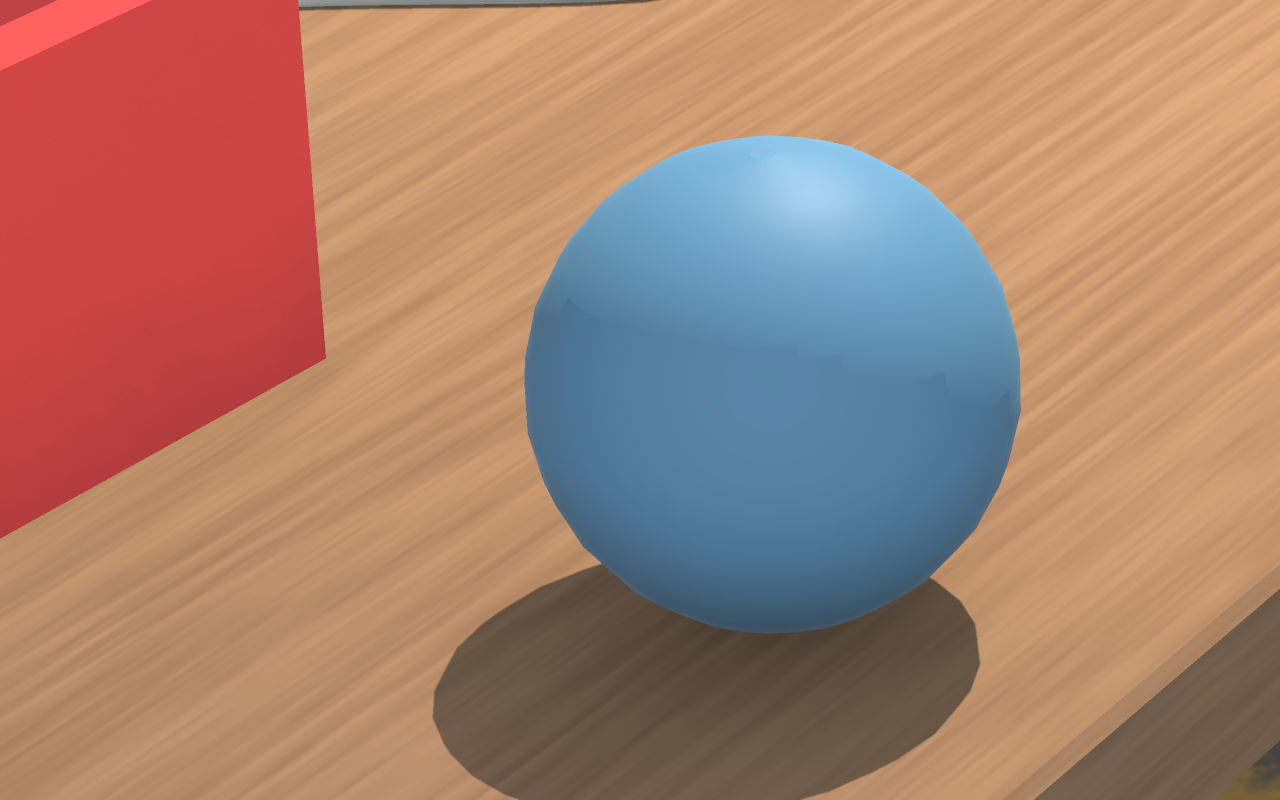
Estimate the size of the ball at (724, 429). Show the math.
Actual size ≈ 7.2 cm
Opposite edges: (596, 558), (946, 208)
Size in pixels = √((946 − 596)² + (558 − 208)²) = 495 px
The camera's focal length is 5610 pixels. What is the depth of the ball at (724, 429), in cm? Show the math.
Depth = focal length × actual size / size in pixels = 5610 × 7.2 / 495 = 81.6 cm
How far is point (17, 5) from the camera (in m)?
0.929
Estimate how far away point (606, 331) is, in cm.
80.2
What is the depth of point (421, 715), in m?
0.817
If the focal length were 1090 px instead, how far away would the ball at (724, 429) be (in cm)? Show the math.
Depth = focal length × actual size / size in pixels = 1090 × 7.2 / 495 = 15.9 cm
